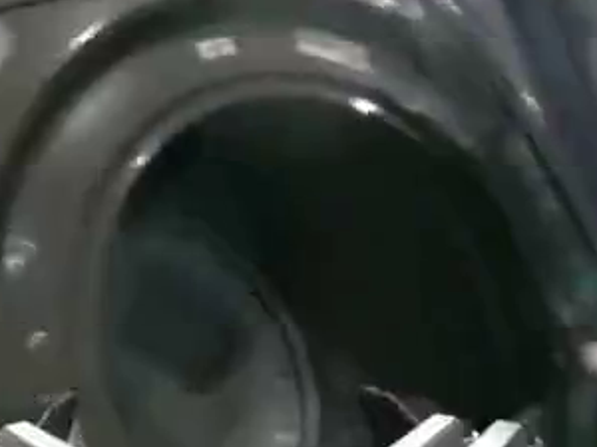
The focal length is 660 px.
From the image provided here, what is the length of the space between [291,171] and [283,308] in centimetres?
11.4

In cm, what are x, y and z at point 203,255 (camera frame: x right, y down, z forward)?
(-7.5, 2.5, 51.0)

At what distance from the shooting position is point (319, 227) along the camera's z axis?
566 millimetres

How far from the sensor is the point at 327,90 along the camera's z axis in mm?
564

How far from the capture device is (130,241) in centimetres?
46.1

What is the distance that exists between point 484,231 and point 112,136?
334 millimetres

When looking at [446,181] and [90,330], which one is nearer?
[90,330]

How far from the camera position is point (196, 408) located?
0.485 m

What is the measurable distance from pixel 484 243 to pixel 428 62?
0.165 metres

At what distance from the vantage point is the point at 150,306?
1.533ft

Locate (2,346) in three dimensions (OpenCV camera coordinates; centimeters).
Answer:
(-18.5, 7.7, 38.6)

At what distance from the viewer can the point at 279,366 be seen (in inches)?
21.35

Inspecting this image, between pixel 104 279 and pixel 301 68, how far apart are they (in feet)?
0.806

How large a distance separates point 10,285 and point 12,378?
60 mm

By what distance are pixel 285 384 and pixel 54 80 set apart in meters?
0.300

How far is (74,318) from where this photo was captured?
1.367 feet

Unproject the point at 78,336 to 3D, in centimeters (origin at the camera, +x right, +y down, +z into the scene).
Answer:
(-14.5, 7.5, 41.5)

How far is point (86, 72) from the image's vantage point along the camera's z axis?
0.470 meters

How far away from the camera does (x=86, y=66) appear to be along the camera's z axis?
0.471 meters
